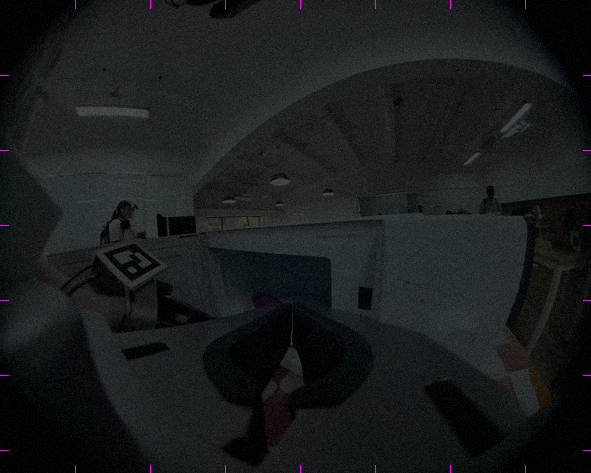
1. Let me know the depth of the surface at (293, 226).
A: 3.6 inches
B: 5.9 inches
B
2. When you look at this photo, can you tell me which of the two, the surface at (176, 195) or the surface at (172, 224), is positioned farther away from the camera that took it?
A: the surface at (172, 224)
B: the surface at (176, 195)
B
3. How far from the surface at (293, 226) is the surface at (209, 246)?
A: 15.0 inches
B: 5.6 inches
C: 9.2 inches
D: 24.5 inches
C
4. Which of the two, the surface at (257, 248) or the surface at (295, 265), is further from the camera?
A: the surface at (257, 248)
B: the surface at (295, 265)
B
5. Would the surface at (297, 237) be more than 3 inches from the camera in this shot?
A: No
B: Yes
B
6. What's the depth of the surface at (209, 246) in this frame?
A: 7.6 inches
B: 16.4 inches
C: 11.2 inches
C
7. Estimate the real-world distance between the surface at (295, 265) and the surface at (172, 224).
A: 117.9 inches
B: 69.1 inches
B
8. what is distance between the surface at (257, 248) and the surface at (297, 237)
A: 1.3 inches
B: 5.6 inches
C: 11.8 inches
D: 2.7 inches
D
